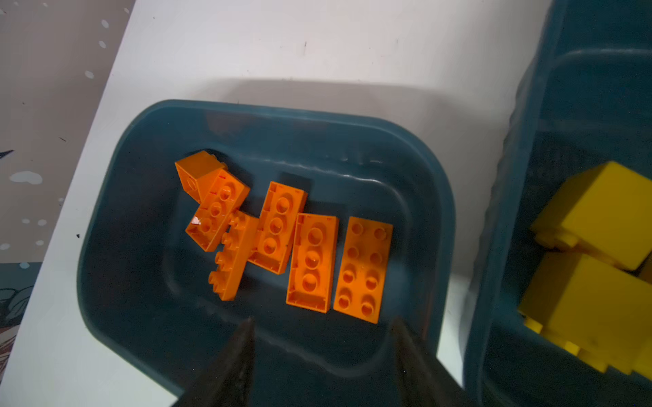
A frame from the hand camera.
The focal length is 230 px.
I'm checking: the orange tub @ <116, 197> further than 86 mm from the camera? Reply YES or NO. YES.
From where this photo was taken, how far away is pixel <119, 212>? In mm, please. 188 mm.
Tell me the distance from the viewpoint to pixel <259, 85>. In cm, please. 23.4 cm.
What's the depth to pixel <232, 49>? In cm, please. 25.4 cm.
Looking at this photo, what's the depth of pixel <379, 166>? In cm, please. 16.0 cm.
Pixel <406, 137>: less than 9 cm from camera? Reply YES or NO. NO.
